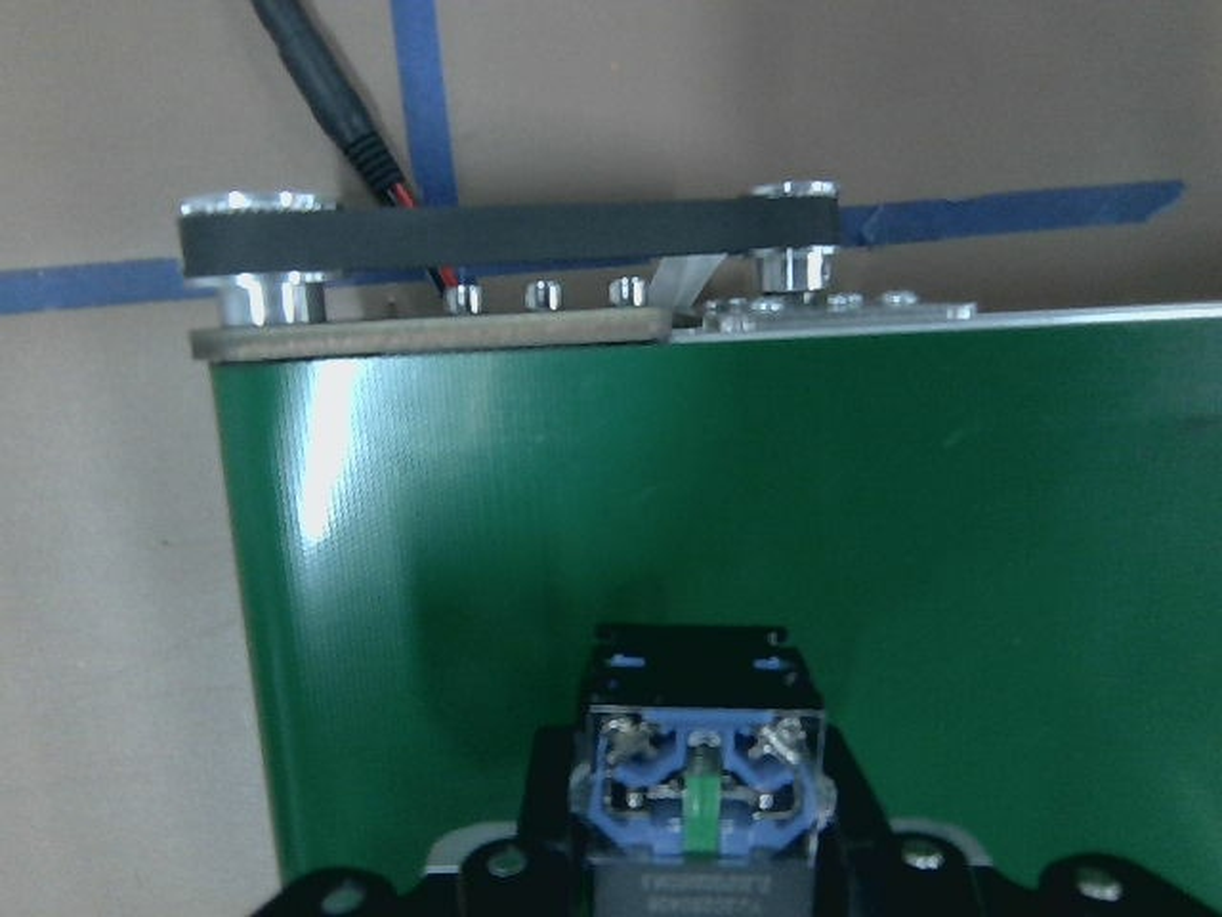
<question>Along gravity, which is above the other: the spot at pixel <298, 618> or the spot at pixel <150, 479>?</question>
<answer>spot at pixel <298, 618></answer>
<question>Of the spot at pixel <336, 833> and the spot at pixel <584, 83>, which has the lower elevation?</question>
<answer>spot at pixel <584, 83></answer>
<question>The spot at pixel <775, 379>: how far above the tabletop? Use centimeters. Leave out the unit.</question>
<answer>7.5</answer>
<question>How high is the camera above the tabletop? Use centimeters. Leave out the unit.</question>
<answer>22.4</answer>
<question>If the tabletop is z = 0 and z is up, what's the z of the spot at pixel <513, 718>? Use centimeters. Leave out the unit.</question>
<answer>7.5</answer>
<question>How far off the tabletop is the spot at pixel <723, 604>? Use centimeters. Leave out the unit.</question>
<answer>7.5</answer>
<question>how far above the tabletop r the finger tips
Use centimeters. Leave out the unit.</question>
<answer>8.0</answer>
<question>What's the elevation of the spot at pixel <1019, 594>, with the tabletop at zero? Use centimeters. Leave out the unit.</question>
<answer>7.5</answer>
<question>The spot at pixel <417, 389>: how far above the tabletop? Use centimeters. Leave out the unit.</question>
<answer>7.5</answer>
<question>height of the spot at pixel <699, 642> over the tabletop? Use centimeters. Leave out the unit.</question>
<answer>8.6</answer>
